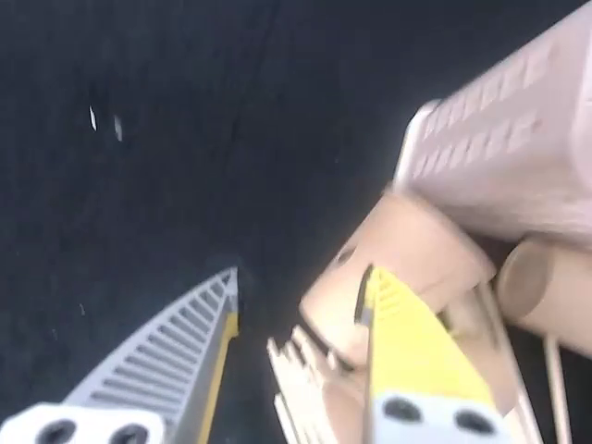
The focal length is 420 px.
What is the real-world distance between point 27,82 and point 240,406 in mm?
234

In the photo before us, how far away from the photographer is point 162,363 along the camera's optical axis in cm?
8.9

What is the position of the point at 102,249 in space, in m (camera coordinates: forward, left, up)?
(0.254, 0.110, -0.020)

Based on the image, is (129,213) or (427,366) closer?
(427,366)

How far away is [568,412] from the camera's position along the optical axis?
27.6cm

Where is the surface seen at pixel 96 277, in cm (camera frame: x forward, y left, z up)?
(25.4, 11.4, -3.7)

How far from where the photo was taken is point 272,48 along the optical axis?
262mm

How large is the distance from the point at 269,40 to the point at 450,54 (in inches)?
4.56

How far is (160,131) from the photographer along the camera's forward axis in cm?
25.6

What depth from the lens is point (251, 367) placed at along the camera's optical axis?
261 millimetres

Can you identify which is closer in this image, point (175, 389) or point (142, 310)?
point (175, 389)

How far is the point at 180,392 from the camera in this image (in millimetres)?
82

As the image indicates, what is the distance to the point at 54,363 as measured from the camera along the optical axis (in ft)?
0.83

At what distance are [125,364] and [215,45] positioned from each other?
0.22m

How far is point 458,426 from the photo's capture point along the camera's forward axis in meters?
0.07

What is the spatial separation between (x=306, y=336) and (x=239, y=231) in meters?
0.08

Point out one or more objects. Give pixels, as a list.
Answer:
- basket (518, 157)
- cup (416, 251)

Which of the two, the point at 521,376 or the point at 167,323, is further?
the point at 521,376
